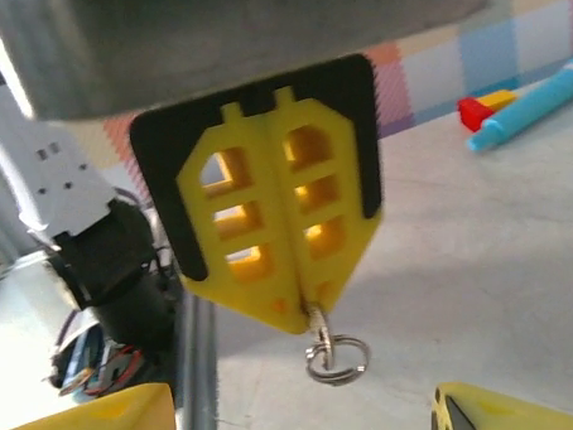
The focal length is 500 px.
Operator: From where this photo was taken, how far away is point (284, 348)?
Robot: 41.2 centimeters
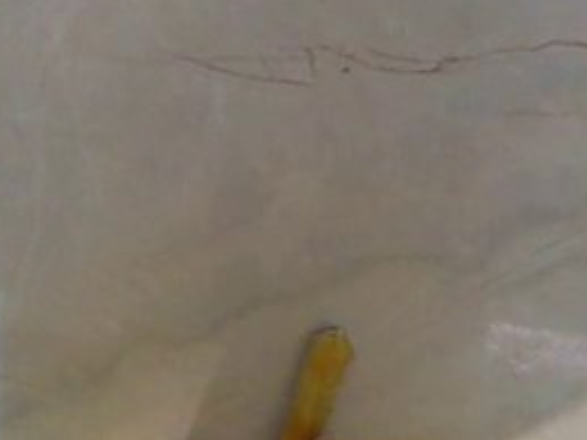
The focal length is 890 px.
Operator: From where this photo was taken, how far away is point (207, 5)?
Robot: 7.7 centimeters
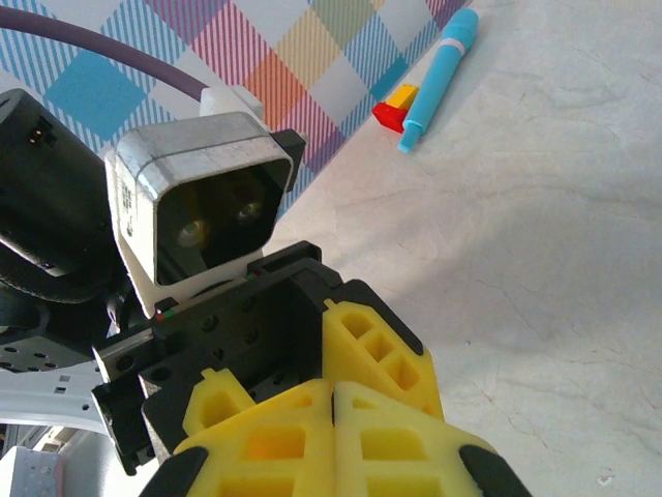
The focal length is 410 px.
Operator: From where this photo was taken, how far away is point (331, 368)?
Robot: 15.2 centimeters
